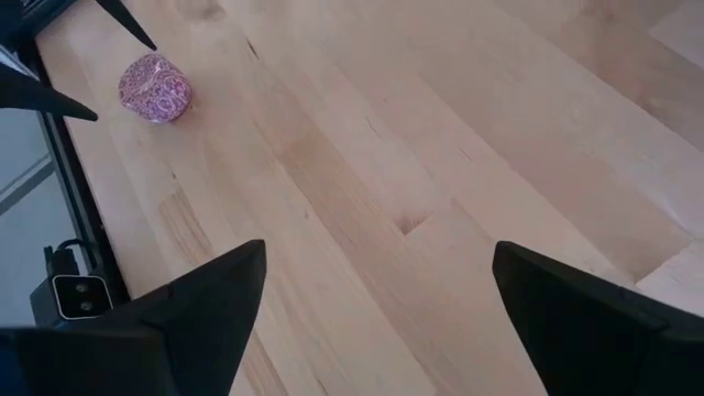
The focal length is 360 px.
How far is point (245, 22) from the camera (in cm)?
38.7
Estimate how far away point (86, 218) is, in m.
0.367
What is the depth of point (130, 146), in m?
0.384
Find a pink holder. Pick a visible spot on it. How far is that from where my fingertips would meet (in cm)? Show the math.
Where the fingertips would meet: pixel (385, 258), depth: about 10.9 cm
Pink holder: pixel (155, 88), depth: about 33.8 cm
Ahead = object depth - fingertip depth = 33.8 - 10.9 = 22.9 cm
Right of the fingertips: about -19.6 cm
Down from the fingertips: about -12.2 cm
Total distance = sqrt(ahead^2 + right^2 + down^2) = sqrt(22.9^2 + (-19.6)^2 + (-12.2)^2) = 32.5 cm
